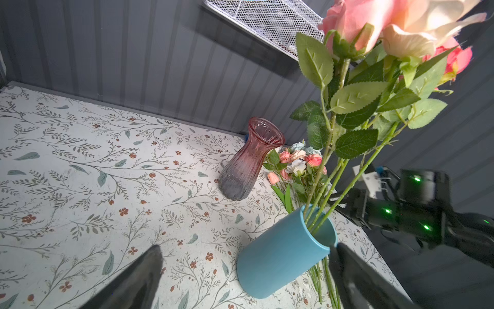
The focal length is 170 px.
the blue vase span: 217 mm
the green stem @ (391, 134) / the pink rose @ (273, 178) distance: 436 mm
